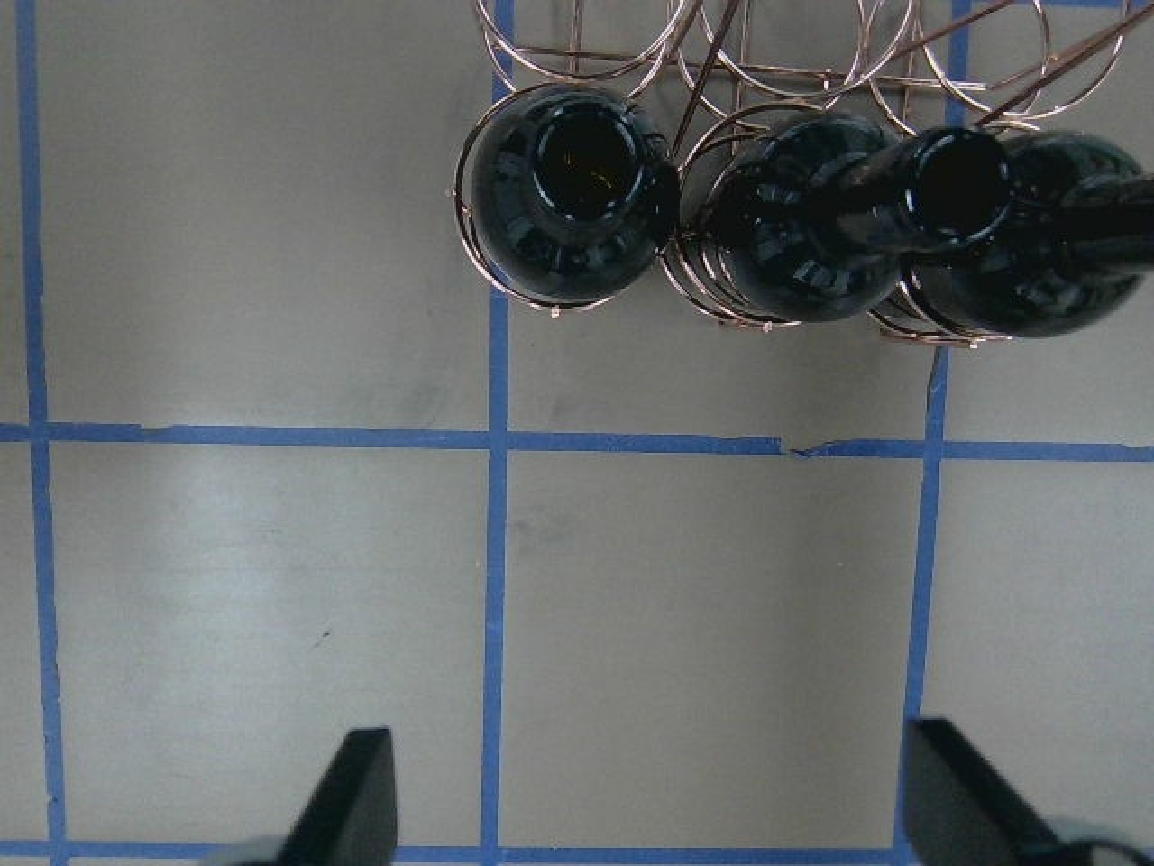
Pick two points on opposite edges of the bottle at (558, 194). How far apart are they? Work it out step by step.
Actual size ≈ 6.8 cm
Opposite edges: (473, 194), (678, 194)
Size in pixels = 678 − 473 = 205 px
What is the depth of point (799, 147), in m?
0.279
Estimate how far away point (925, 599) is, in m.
0.466
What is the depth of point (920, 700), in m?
0.473
